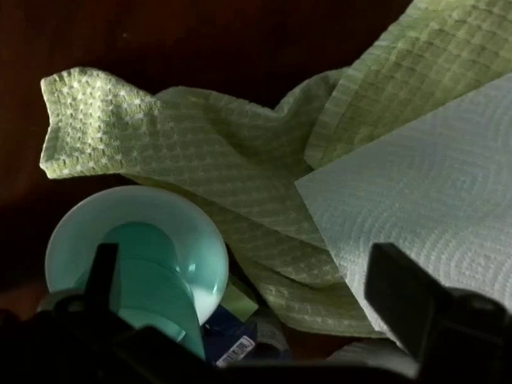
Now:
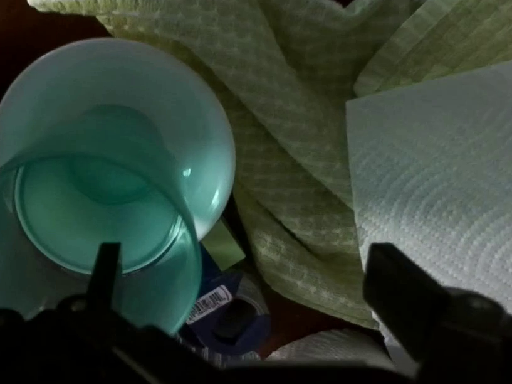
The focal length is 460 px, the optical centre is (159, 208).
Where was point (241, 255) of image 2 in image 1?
[254, 306]
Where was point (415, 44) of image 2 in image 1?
[340, 117]
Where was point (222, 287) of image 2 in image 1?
[244, 337]
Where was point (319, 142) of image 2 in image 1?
[285, 213]
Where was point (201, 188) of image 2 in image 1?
[207, 270]
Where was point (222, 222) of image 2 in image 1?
[233, 284]
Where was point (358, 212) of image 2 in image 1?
[334, 254]
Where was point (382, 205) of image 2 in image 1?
[351, 244]
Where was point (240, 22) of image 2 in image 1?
[199, 150]
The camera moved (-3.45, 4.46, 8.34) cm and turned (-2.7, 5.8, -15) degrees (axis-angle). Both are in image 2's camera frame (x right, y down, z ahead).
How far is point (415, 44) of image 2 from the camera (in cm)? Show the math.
Same point in image 1: (340, 117)
Lens distortion: small
With the camera's turn undone = (340, 117) rotated by (2.7, -5.8, 15) degrees = (309, 141)
Disparity in x = 309 - 415 = -106 px
Pixels from centre = 309 - 159 = 150 px
Depth = (focal length * move right - pixels from centre * move ahead) / disparity = (460 * (-3.45) - 150 * 8.34) / (-106) = (-1587 - 1251) / (-106) = -2838 / (-106) = 26.8 cm
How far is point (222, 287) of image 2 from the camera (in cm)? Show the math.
Same point in image 1: (244, 337)
Lens distortion: small
With the camera's turn undone = (244, 337) rotated by (2.7, -5.8, 15) degrees = (164, 324)
Disparity in x = 164 - 222 = -58 px
Pixels from centre = 164 - 159 = 5 px
Depth = (focal length * move right - pixels from centre * move ahead) / disparity = (460 * (-3.45) - 5 * 8.34) / (-58) = (-1587 - 41.7) / (-58) = -1628.7 / (-58) = 28.1 cm
